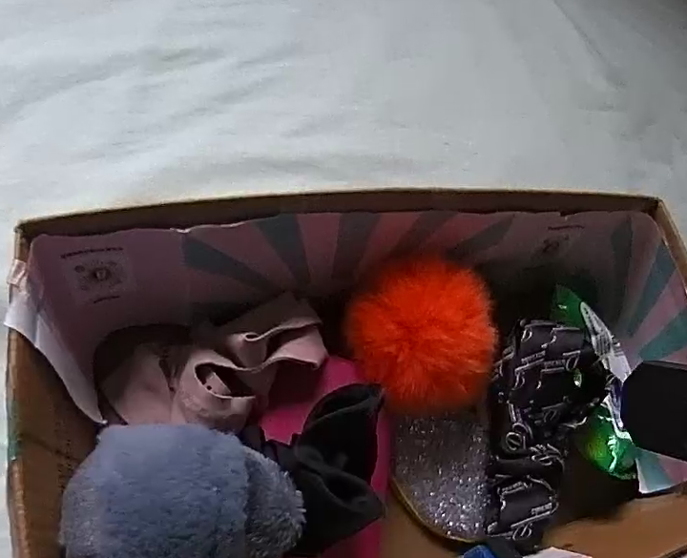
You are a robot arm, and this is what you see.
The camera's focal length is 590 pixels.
(1) Is a black patterned cloth in the frame? Yes or no?
Solution: yes
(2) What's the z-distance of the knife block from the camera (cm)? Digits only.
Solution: not found
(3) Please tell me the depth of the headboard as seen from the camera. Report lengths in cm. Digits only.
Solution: can't see any headboard
